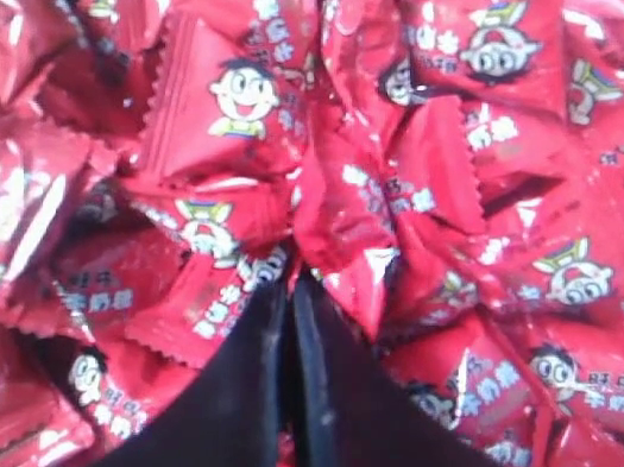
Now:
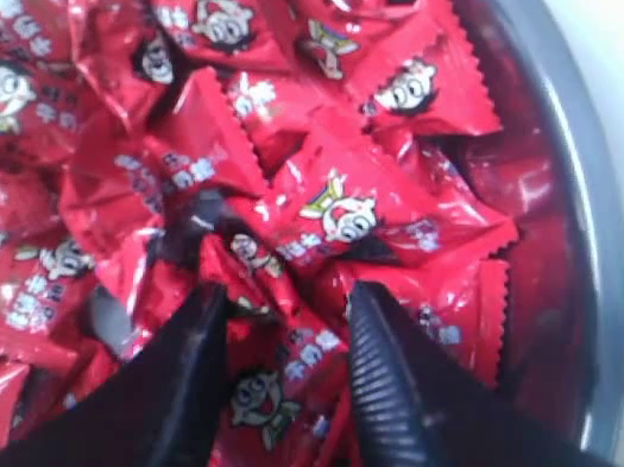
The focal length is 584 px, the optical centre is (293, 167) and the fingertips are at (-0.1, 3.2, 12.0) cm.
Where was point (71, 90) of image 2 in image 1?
[302, 99]
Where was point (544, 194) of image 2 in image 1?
out of view
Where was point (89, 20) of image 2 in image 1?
[356, 34]
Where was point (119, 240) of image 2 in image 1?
[351, 263]
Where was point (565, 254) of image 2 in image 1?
out of view
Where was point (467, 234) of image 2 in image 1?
out of view
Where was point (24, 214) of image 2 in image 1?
[262, 224]
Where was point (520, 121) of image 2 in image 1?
out of view
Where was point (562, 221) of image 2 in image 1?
out of view
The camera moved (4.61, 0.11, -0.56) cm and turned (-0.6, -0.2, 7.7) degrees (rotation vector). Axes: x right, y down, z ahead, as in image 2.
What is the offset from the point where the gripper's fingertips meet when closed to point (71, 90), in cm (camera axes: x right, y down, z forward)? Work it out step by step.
In image 1: (302, 99)
Lens distortion: small
With the camera's turn undone = (302, 99) rotated by (0.6, 0.2, -7.7) degrees = (294, 92)
Parallax in x = 294 - 71 = 223 px
Pixels from centre = 294 - 293 = 1 px
Depth = (focal length · move right - pixels from centre · move ahead) / parallax = (584 · 4.61 - 1 · (-0.56)) / 223 = (2692.24 - (-0.56)) / 223 = 2692.8 / 223 = 12.1 cm
Right of the camera = (x - centre x) · depth / focal length = (71 - 293) · 12.1 / 584 = -4.6 cm
Down from the camera = (y - centre y) · depth / focal length = (90 - 167) · 12.1 / 584 = -1.6 cm
From the fingertips = (right, down, depth) - fingertips = (-4.6, -1.6, 12.1) - (-0.1, 3.2, 12.0) = (-4.5, -4.8, 0.1) cm
If I closed now, would that point be between the fingertips? no
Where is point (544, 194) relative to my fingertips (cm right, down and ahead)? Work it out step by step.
In image 1: out of view, so can't triangulate
Depth ≈ 11.7 cm
Right of the camera = (x - centre x) · depth / focal length = (544 - 293) · 11.7 / 584 = 5.0 cm
Down from the camera = (y - centre y) · depth / focal length = (194 - 167) · 11.7 / 584 = 0.5 cm
From the fingertips = (right, down, depth) - fingertips = (5.0, 0.5, 11.7) - (-0.1, 3.2, 12.0) = (5.1, -2.7, -0.3) cm
If I closed now, would that point be between the fingertips? no
